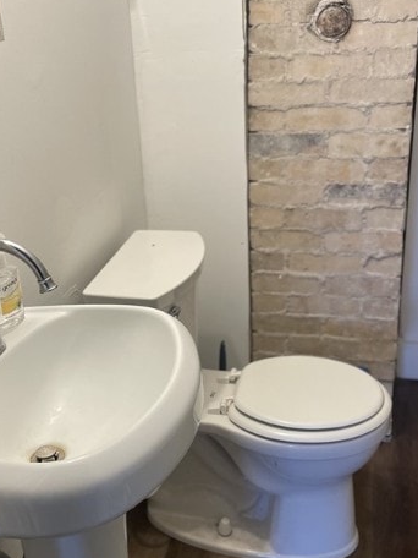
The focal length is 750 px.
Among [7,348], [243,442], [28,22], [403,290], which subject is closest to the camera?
[7,348]

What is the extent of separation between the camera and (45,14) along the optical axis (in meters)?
1.56

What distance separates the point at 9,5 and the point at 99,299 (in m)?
0.65

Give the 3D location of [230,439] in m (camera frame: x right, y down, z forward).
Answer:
(0.05, 0.39, 1.82)

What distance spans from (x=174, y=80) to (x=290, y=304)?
0.76 m

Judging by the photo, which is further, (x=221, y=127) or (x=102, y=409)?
(x=221, y=127)

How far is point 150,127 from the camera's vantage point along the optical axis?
219cm

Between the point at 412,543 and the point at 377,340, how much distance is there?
618 millimetres

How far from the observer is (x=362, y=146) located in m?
2.13

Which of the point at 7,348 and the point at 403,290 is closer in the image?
the point at 7,348

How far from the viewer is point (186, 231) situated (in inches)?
83.0

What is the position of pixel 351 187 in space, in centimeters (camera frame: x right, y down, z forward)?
(40, -26, 218)

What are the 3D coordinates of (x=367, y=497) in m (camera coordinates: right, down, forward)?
(0.45, 0.62, 2.15)

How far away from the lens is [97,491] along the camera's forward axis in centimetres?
92

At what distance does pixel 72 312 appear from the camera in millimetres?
1339

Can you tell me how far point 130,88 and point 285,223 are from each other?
59 centimetres

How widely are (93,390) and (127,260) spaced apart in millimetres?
594

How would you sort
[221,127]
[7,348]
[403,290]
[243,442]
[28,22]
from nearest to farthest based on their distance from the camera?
[7,348] < [28,22] < [243,442] < [221,127] < [403,290]

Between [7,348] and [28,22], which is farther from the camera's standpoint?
[28,22]

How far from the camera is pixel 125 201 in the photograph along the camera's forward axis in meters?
2.10

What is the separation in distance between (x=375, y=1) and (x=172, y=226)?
0.83 metres

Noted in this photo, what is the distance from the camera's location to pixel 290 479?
1811mm

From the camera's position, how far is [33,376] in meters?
1.29
